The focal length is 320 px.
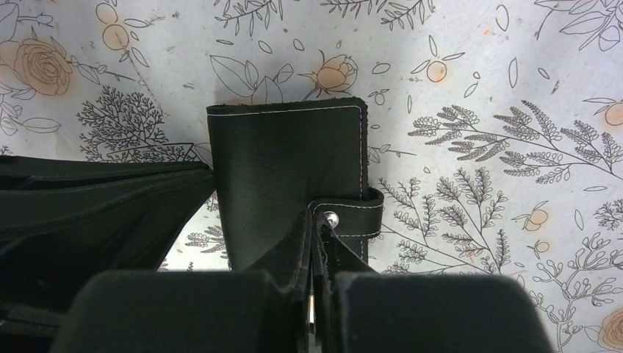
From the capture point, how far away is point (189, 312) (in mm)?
31

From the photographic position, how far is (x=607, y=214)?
0.169 m

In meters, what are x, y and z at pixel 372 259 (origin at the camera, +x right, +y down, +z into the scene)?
(0.034, 0.047, 0.187)

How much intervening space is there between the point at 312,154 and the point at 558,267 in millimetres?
160

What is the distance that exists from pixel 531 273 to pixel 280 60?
18.6 cm

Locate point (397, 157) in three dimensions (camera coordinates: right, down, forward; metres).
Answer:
(0.043, -0.012, 0.163)

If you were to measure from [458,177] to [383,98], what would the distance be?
58mm

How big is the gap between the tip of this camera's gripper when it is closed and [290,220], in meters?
0.018

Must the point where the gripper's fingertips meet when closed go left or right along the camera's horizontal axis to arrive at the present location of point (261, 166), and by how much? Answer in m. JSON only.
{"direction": "left", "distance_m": 0.025}

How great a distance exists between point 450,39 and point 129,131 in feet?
0.539

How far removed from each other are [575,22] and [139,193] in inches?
7.76

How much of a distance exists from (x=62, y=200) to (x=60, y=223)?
0.010 m

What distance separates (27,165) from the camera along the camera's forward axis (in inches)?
4.37

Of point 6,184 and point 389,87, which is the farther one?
point 389,87

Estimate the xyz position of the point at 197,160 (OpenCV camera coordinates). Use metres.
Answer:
(-0.063, -0.010, 0.170)

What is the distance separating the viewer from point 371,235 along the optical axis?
6.30 inches

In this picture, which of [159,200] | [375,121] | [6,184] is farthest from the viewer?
[375,121]

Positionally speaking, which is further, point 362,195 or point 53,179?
point 362,195

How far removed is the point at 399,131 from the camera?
0.158 m

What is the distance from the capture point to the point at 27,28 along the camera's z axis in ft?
0.490

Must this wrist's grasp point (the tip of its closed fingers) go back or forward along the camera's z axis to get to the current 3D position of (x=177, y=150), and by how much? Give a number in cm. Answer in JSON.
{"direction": "forward", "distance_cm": 1.9}

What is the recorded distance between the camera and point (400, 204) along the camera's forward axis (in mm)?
173

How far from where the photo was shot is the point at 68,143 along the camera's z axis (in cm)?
17.0

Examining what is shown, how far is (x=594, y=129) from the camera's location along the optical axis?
15.3 cm

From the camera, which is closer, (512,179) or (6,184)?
(6,184)

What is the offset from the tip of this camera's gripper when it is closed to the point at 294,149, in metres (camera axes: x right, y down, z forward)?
(-0.009, -0.033, 0.000)

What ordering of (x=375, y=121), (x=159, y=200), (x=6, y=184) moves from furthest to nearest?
(x=375, y=121) → (x=159, y=200) → (x=6, y=184)
